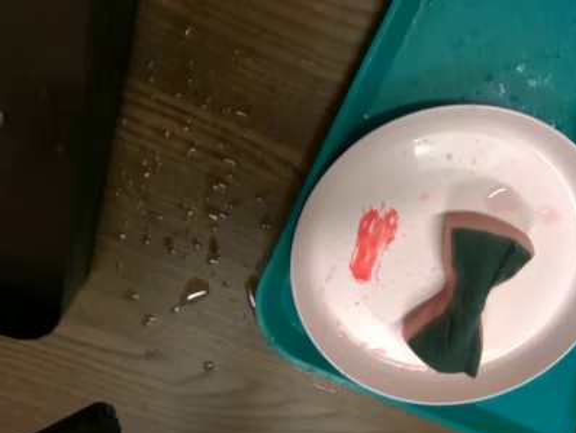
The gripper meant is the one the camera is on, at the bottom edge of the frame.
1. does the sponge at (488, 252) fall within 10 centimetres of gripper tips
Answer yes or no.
No
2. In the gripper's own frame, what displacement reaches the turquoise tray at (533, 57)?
9.6 centimetres to the right, 6.1 centimetres up, 19.8 centimetres forward
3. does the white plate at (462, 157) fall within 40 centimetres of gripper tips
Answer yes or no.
Yes
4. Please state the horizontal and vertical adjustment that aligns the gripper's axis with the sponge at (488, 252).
7.5 centimetres to the right, 3.5 centimetres down
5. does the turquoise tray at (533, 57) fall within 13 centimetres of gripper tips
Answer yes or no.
No
